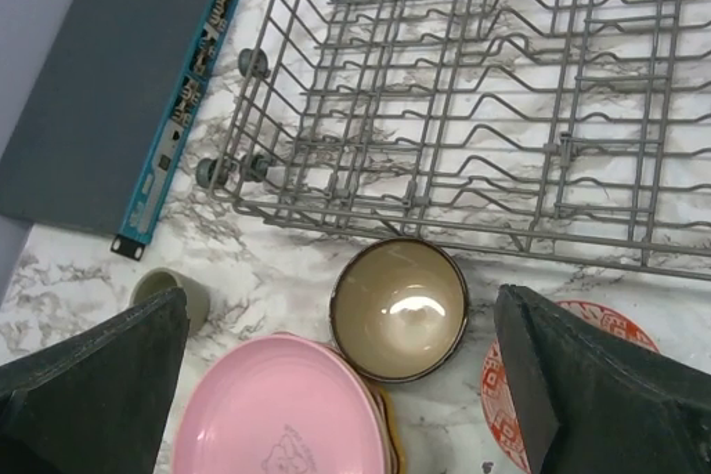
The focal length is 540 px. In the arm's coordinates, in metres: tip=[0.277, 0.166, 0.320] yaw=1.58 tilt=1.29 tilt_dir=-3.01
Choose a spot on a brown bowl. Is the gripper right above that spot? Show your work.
Brown bowl: at (399, 300)
Where the gripper would land: (526, 397)
Error right in the picture ≈ -0.095 m
Error up in the picture ≈ 0.084 m
Picture right, in the arm's axes = (cos(yaw), sin(yaw)) = (cos(1.58), sin(1.58)) = (-0.009, 1.000)
Picture up, in the arm's axes = (-sin(yaw), cos(yaw)) = (-1.000, -0.009)
Move = error right × picture right + error up × picture up = -0.095 × (-0.009, 1.000) + 0.084 × (-1.000, -0.009) = (-0.083, -0.096) m
Target = tip + move = (0.277, 0.166) + (-0.083, -0.096) = (0.194, 0.070) m
Distance to move = √((-0.083)² + (-0.096)²) = 0.127 m
Lined up (within 0.02 m)? 0.127 ≥ 0.02, so no
